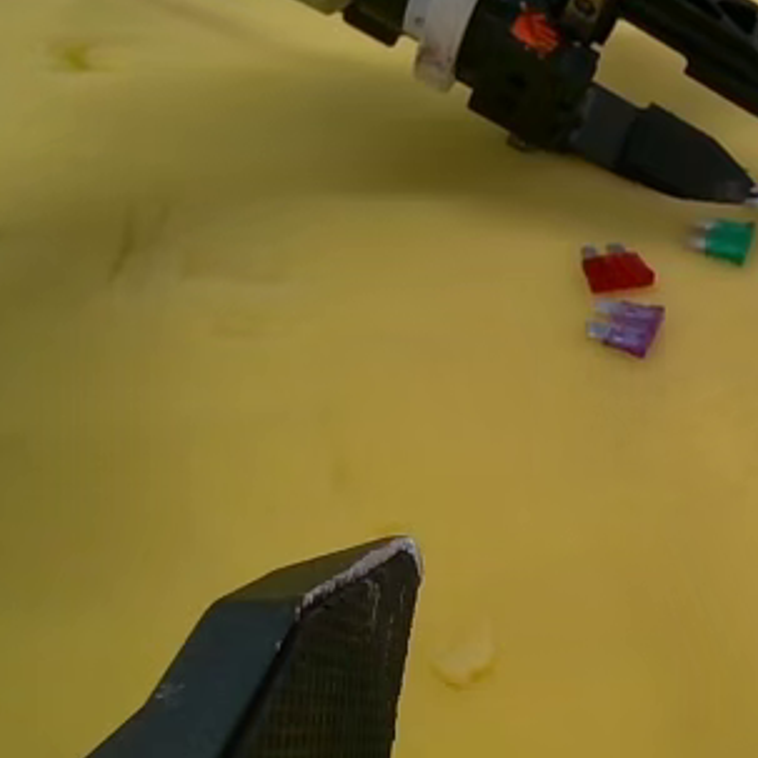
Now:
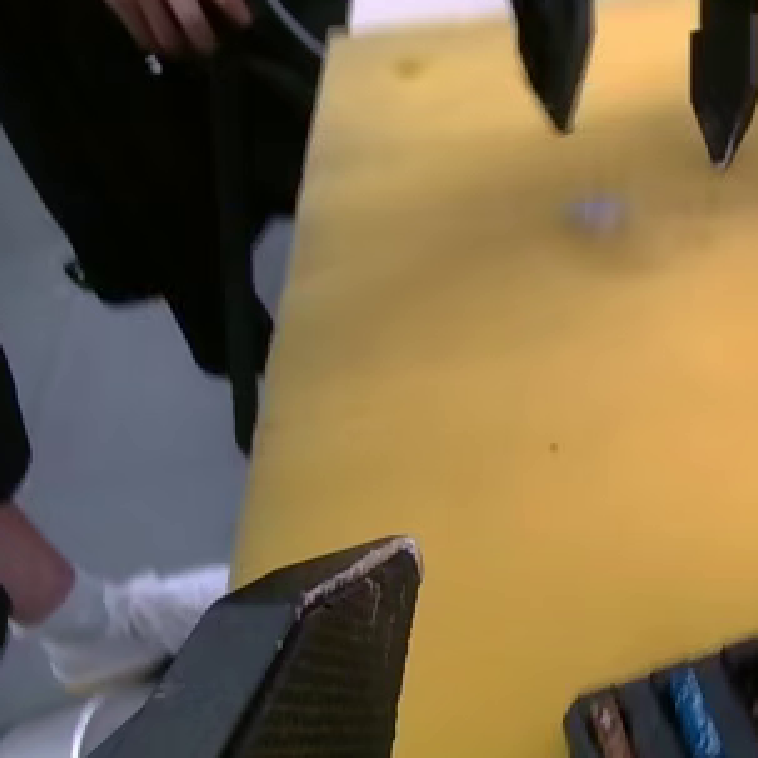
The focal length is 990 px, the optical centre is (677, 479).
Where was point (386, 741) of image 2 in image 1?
on the gripper
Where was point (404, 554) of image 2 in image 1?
on the gripper
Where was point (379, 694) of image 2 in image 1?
on the gripper
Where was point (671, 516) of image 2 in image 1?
out of view
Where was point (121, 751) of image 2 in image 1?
on the gripper
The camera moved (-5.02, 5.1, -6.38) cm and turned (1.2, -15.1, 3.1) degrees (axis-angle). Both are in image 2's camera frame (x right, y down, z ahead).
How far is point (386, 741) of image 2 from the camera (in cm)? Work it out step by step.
In image 1: it moves with the camera, so can't triangulate
Estimated depth ≈ 9.2 cm
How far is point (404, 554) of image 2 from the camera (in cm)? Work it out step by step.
In image 1: it moves with the camera, so can't triangulate
Estimated depth ≈ 10.1 cm
